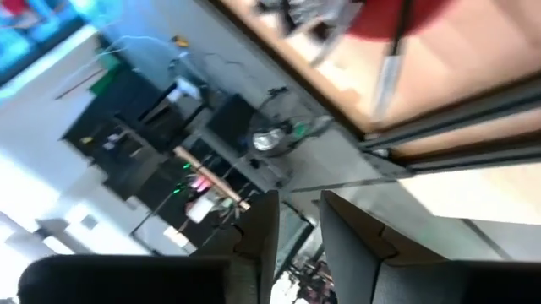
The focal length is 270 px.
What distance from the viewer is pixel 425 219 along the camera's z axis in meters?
2.337

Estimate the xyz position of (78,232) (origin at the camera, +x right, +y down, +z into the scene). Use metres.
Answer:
(-2.825, 1.130, 3.925)

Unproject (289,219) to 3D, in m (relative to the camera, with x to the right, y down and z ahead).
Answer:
(0.232, 0.922, 3.869)

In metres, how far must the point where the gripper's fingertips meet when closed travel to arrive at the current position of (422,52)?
0.213

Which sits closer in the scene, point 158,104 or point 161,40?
point 161,40

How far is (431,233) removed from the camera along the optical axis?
246.4cm

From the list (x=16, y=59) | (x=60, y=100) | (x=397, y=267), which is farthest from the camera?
(x=60, y=100)

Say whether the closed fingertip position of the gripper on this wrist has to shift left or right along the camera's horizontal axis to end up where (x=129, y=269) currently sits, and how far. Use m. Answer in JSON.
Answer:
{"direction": "left", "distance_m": 0.029}

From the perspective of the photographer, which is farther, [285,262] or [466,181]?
[285,262]

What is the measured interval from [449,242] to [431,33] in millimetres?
2725

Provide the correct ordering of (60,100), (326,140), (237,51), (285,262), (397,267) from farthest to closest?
(60,100)
(285,262)
(326,140)
(237,51)
(397,267)

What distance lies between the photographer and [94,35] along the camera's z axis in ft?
14.110

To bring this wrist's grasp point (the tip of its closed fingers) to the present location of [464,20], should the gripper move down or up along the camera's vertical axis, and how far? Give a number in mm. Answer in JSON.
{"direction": "up", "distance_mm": 119}

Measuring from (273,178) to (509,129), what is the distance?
292.1cm

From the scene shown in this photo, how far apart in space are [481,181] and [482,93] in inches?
5.07

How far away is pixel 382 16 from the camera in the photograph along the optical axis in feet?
0.452

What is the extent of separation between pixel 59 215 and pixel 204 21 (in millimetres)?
3788

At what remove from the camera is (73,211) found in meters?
4.078

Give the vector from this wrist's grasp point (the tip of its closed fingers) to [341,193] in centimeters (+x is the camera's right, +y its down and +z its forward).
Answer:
(78.0, 43.4, 306.9)

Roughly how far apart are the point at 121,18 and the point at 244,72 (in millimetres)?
2076

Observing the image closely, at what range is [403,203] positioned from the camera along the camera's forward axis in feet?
7.770

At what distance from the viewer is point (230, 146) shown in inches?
106.79

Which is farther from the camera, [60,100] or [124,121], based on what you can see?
[60,100]

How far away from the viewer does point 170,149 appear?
3.137 metres

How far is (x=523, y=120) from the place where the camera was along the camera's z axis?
22.8 cm

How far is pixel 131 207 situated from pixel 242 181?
71.97 inches

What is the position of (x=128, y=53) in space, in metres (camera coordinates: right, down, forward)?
(-2.264, -1.582, 4.237)
